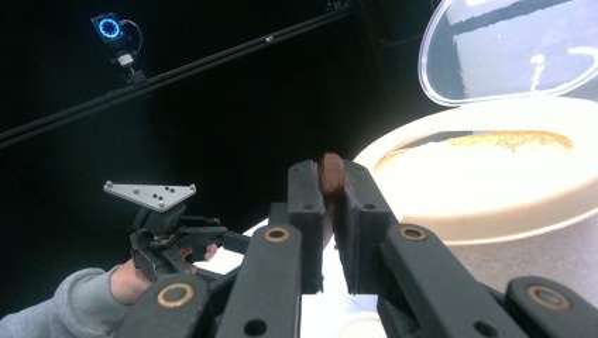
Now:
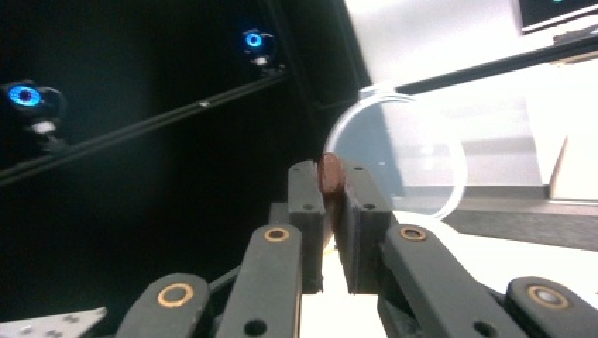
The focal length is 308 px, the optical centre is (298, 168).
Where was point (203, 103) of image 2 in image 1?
[268, 38]
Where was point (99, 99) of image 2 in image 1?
[171, 32]
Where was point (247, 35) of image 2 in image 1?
out of view
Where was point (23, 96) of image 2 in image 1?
[107, 28]
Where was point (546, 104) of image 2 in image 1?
out of view
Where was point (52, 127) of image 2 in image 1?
[131, 59]
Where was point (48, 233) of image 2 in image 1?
[134, 157]
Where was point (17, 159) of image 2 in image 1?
[106, 89]
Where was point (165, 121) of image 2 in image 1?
[232, 56]
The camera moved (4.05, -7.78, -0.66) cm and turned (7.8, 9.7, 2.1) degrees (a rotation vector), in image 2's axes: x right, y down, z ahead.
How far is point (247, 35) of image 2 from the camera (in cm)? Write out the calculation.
Same point in image 1: out of view, so can't triangulate
Estimated depth ≈ 139.1 cm
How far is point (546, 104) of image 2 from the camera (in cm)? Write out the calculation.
Same point in image 1: out of view, so can't triangulate
Estimated depth ≈ 145.6 cm
